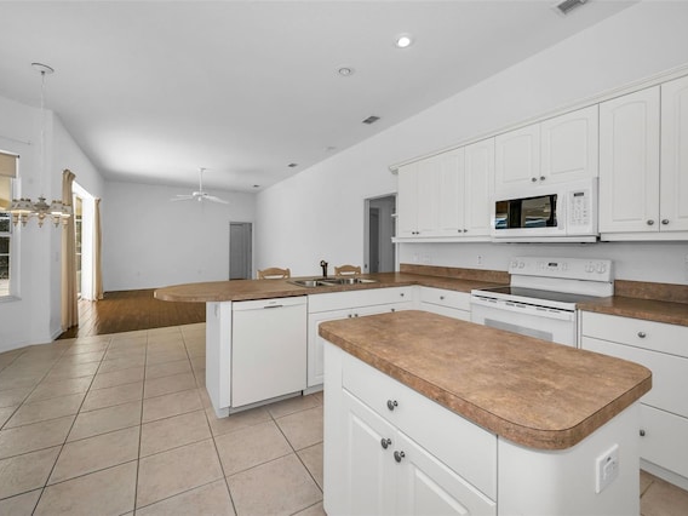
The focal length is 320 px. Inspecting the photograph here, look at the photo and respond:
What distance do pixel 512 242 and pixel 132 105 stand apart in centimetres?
441

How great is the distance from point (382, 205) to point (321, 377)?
13.8 ft

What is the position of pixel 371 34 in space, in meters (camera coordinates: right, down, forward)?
(0.21, -1.75, 2.55)

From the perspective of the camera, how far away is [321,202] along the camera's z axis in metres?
6.28

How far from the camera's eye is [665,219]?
1836 millimetres

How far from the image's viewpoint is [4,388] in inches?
108

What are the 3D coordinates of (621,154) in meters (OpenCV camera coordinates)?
(1.71, -0.64, 2.01)

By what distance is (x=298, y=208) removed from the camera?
285 inches

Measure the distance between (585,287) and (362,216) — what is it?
3.15 meters

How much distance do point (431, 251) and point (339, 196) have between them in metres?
2.35

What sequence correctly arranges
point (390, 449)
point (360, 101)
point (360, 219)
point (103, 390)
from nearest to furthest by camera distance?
point (390, 449) < point (103, 390) < point (360, 101) < point (360, 219)

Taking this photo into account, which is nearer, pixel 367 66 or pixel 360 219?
pixel 367 66

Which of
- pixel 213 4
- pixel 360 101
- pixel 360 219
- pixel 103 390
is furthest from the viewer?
pixel 360 219

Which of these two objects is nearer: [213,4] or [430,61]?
[213,4]

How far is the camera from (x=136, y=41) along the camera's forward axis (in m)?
2.63

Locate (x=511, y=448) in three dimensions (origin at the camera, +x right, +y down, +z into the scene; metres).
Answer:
(0.34, 0.38, 0.66)

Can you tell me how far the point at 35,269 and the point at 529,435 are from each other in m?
5.28

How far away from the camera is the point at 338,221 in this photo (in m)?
5.68

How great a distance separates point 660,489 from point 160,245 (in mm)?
9780

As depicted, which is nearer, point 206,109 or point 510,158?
point 510,158

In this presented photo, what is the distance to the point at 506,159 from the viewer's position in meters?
2.66

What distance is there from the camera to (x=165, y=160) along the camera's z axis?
6198 mm

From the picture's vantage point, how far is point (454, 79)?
3224mm
